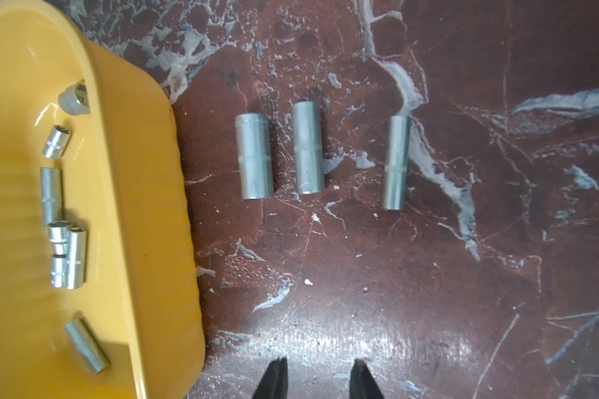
- Could you work out the full three-part move from my fingertips to the short socket at column 59, row 138? Measure in cm.
- 19.8 cm left, 4.8 cm up, 14.6 cm forward
- Left/right offset of the thin socket at column 307, row 121 with respect to the end effector? Measure in cm.
- 0.6 cm left
- how to center the jaws on the slim silver steel socket at column 395, row 176? left or right, up or down, how much
Measure in cm.
- 4.2 cm right, 4.2 cm up
- State the up/down offset of the thin socket at column 307, row 121 from the gripper's pointing line in the gripper's own frame. Measure in cm.
- 6.7 cm up
- From the tips of the fingers, how far forward along the approach axis is the thin socket at column 307, row 121? Measure in cm.
- 9.6 cm
- 13 cm forward along the gripper axis — would that still leave it short of the slim silver steel socket at column 395, row 176?
- no
